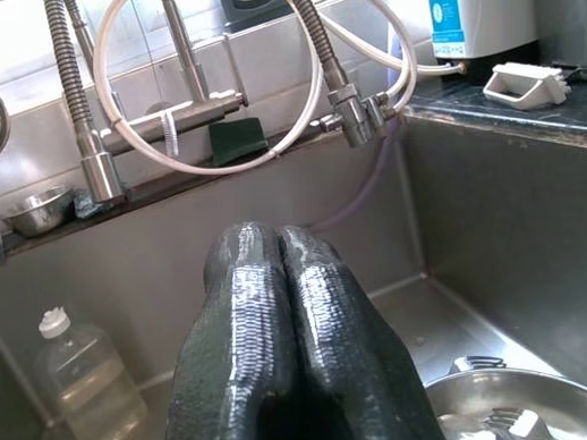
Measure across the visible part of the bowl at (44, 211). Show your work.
True size: about 7.4 cm
Edges: (12, 227), (73, 197)
Apparent size = sqrt((73 - 12)^2 + (227 - 197)^2) = 68 px
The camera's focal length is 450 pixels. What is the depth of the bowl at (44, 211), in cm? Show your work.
Distance = focal length * true size / apparent size = 450 * 7.4 / 68 = 49.0 cm
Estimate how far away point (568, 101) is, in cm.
34.5
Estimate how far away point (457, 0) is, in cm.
44.6
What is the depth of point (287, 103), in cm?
56.6
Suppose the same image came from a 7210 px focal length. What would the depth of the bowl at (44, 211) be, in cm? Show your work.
Distance = focal length * true size / apparent size = 7210 * 7.4 / 68 = 784.6 cm
